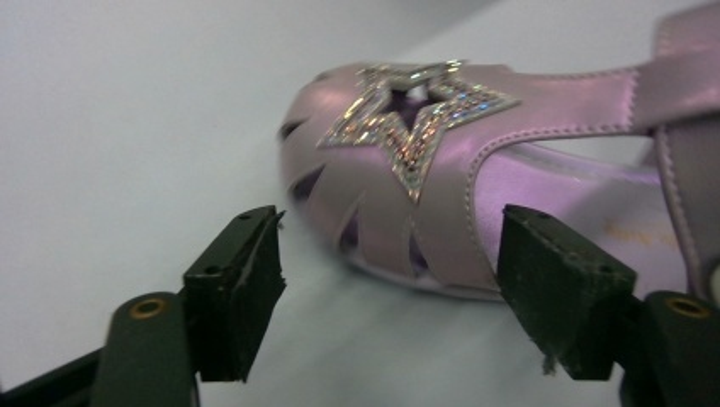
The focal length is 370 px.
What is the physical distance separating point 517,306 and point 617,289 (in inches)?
1.00

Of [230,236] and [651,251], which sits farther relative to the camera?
[651,251]

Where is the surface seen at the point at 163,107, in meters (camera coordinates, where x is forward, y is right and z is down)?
(0.174, -0.093, -0.046)

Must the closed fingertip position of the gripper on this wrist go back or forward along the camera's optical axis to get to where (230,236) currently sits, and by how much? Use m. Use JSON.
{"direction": "back", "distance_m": 0.032}

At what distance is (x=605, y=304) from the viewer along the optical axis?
62mm

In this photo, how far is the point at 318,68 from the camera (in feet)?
0.59

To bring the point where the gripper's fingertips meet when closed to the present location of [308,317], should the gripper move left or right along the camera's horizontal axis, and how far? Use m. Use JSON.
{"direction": "left", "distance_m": 0.027}

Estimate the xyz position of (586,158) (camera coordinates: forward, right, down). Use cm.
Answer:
(14.3, 8.9, -1.8)

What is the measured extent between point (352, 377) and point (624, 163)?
0.426 feet

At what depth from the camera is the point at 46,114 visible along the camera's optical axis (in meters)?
0.18

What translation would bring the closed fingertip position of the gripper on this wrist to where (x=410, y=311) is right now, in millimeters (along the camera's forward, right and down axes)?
(8, 7, 28)

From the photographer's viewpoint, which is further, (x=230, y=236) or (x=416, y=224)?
(x=416, y=224)

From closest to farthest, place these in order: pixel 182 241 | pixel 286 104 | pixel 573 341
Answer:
pixel 573 341, pixel 182 241, pixel 286 104

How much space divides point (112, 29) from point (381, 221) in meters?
0.20

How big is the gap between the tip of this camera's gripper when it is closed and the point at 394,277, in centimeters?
1.7

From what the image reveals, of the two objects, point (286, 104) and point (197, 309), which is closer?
point (197, 309)

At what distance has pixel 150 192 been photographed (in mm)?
150

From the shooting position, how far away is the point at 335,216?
0.383ft

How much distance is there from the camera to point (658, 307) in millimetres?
58

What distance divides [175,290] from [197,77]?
0.11m

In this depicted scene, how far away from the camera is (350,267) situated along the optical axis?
130mm

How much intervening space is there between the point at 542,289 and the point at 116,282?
138 millimetres

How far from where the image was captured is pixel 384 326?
0.391 feet

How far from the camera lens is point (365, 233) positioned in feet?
0.37

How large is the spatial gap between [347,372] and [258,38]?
17.0 centimetres

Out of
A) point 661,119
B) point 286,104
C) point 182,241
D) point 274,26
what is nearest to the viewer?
point 661,119

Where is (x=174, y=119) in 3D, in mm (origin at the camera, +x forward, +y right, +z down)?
(170, -86, -39)
